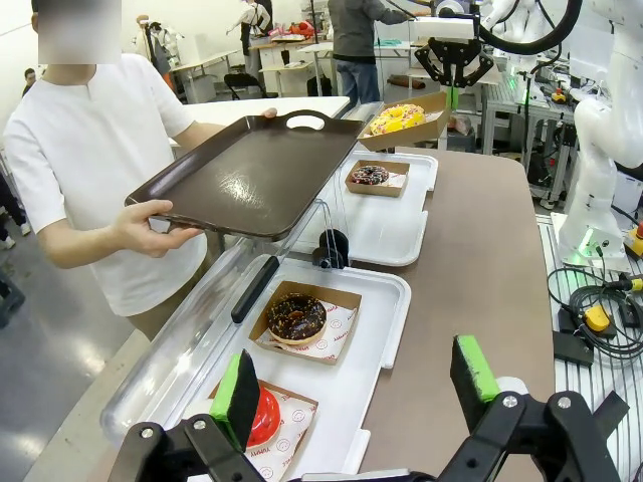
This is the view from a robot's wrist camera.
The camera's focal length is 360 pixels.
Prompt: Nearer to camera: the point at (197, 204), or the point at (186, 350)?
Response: The point at (186, 350)

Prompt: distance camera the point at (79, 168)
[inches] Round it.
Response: Approx. 20 inches

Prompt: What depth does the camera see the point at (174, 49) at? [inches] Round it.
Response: Approx. 139 inches

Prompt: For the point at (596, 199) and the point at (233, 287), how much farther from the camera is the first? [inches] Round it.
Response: Approx. 12 inches

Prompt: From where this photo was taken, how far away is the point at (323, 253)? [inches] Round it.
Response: Approx. 25 inches

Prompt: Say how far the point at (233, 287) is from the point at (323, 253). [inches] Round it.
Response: Approx. 9 inches

